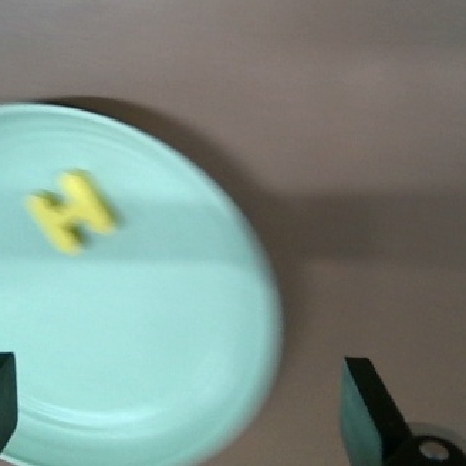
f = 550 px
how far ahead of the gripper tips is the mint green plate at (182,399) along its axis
4.4 in
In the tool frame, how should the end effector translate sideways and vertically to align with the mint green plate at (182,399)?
0.2 in left; 2.4 in down
